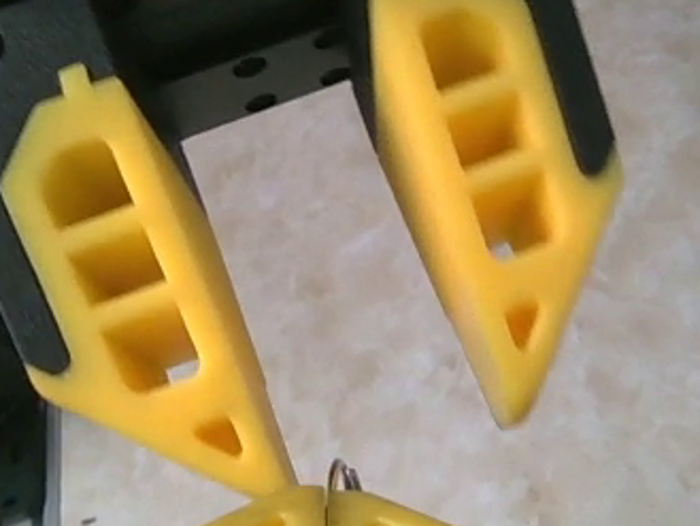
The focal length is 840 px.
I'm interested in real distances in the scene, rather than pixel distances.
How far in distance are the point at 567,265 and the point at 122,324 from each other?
5.9 cm

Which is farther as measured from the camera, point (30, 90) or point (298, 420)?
point (298, 420)

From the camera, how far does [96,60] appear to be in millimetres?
107

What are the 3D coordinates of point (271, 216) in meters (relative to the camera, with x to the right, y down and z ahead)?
(-0.060, -0.036, 0.640)

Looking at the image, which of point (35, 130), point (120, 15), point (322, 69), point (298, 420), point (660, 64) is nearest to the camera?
point (35, 130)

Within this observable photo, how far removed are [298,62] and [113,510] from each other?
426 mm

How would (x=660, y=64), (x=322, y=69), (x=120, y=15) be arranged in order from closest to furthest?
1. (x=120, y=15)
2. (x=322, y=69)
3. (x=660, y=64)

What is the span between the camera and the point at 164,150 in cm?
12.8

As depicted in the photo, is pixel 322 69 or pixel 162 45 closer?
pixel 162 45

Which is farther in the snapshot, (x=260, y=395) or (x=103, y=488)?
(x=103, y=488)

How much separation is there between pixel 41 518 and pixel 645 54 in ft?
1.775

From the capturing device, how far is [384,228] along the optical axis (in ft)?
1.971

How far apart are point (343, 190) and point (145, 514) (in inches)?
10.61

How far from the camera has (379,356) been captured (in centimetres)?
53.4

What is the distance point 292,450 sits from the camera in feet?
1.667

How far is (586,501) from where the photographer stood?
1.456 ft

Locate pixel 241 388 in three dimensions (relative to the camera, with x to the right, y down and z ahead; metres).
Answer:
(-0.014, 0.016, 0.110)

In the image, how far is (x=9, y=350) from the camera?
55.5 centimetres

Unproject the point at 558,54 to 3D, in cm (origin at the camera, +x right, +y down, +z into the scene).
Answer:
(2.8, -2.8, 11.1)

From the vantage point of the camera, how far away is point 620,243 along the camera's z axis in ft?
1.768

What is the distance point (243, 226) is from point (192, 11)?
51.1cm

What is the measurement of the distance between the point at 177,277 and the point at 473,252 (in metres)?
0.039

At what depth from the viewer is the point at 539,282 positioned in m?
0.113
